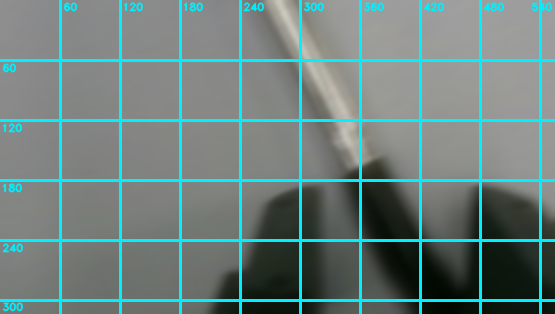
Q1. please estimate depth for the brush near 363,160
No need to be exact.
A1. roughly 11 centimetres

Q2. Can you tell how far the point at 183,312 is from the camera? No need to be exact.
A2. roughly 11 centimetres

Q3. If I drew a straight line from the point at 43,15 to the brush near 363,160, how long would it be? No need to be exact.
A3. roughly 6 centimetres

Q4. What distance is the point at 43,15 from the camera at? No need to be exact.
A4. roughly 12 centimetres

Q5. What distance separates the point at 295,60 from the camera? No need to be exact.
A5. roughly 11 centimetres

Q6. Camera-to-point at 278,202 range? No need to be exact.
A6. roughly 10 centimetres

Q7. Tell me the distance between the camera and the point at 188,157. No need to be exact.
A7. roughly 11 centimetres

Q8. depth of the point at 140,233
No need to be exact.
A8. roughly 11 centimetres

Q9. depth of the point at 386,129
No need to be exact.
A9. roughly 11 centimetres

